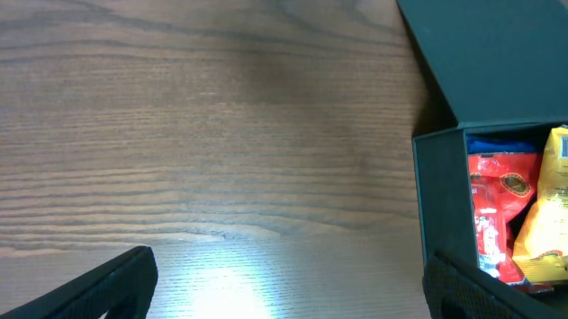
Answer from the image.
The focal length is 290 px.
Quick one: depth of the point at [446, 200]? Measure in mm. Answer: 279
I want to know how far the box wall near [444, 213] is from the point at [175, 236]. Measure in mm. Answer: 272
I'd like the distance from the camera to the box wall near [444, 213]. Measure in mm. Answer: 285
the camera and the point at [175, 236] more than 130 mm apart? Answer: yes
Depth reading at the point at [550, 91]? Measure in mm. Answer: 271
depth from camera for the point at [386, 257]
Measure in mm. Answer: 322
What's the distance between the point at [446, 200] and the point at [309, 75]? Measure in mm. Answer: 191
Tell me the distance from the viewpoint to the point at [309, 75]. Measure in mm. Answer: 324
